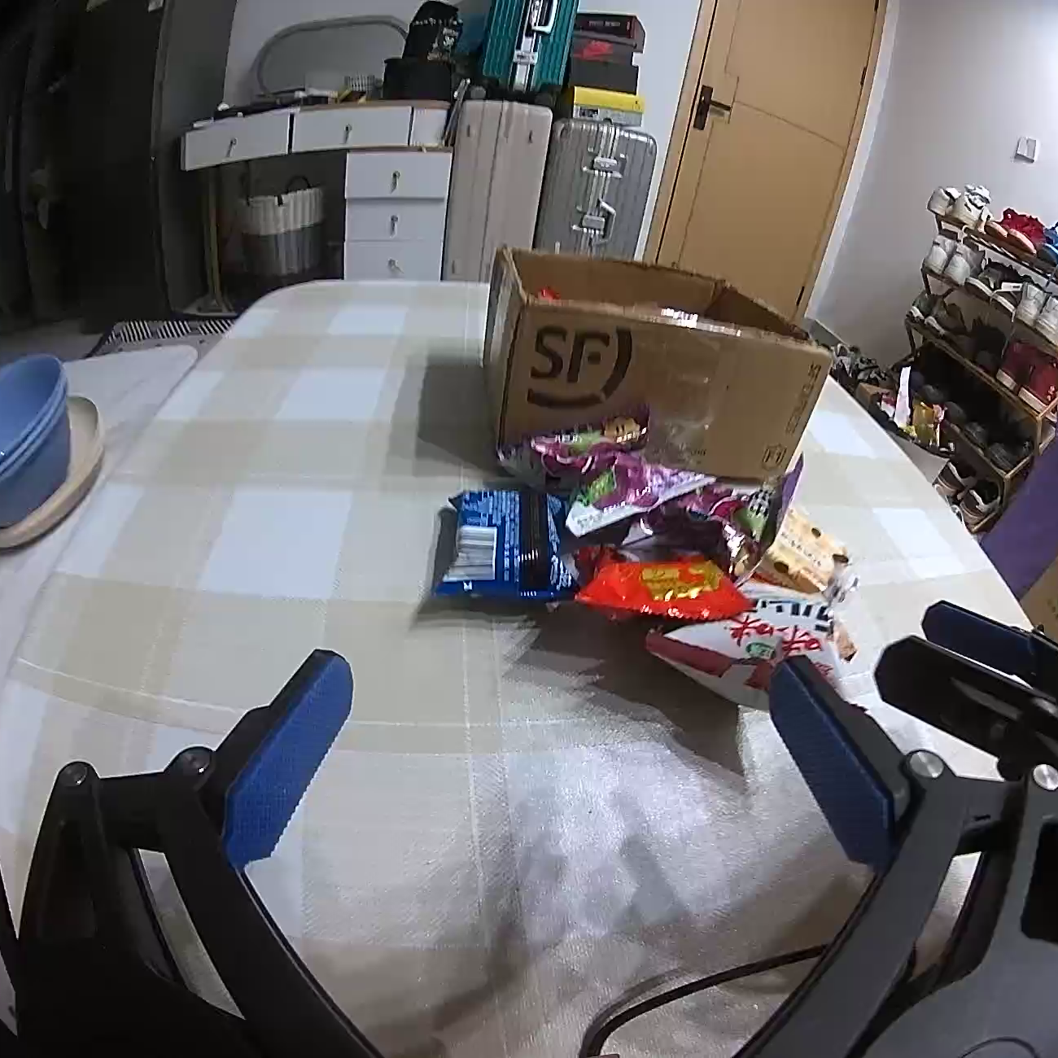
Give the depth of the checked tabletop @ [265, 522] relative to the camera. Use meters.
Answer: The checked tabletop @ [265, 522] sits about 0.279 m away.
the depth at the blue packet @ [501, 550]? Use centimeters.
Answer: I'd say 25.6 cm.
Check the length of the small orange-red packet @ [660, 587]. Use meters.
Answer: Around 0.070 m, longest side.
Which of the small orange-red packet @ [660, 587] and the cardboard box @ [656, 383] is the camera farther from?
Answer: The cardboard box, I'd say.
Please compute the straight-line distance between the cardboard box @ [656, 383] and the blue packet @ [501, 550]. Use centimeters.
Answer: They're about 15.0 cm apart.
